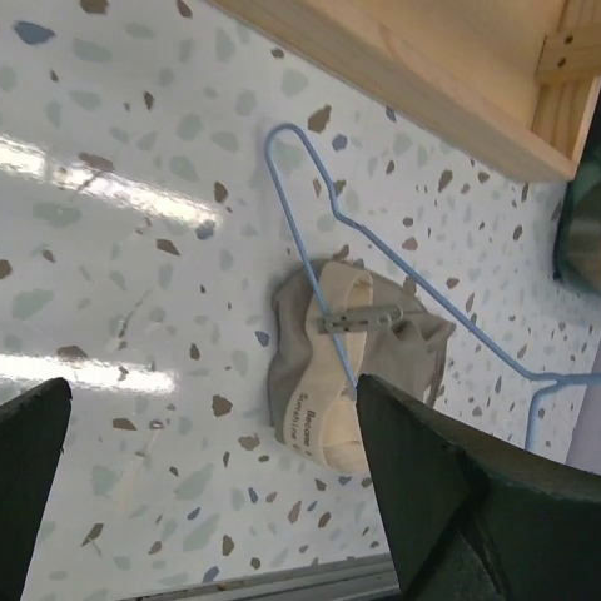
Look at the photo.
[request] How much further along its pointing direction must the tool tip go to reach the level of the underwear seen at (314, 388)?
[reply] 0.104 m
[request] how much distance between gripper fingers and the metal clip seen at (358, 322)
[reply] 0.185 m
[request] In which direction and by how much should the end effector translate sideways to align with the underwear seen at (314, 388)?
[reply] right by 0.061 m
